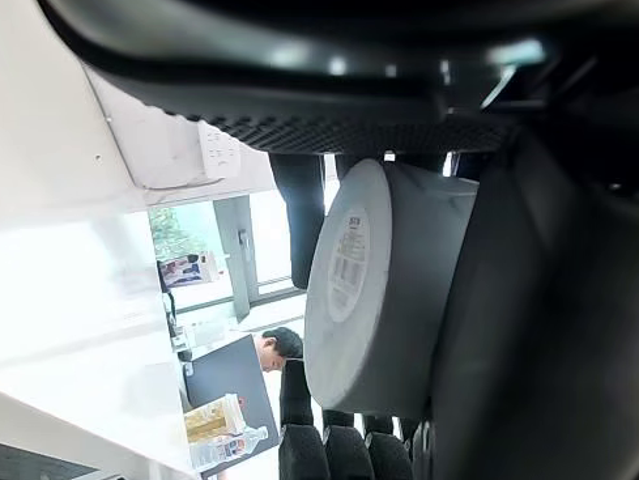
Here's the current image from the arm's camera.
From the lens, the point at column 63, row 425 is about 30.9 centimetres away.
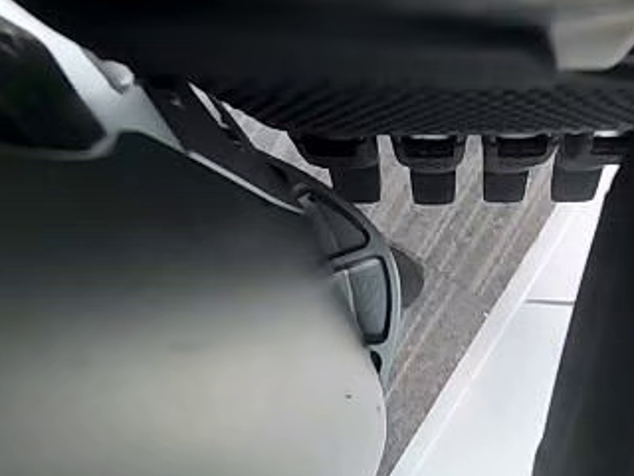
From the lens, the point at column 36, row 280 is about 9.4 centimetres away.
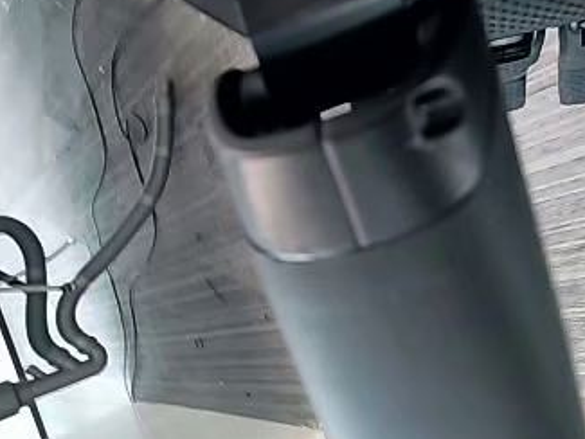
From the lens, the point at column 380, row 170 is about 4.9 centimetres away.
